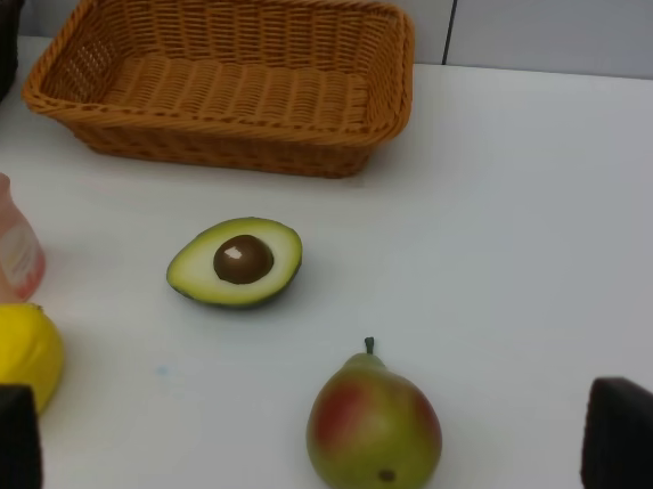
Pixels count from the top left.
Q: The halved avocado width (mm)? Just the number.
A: 90
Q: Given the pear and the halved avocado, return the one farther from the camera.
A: halved avocado
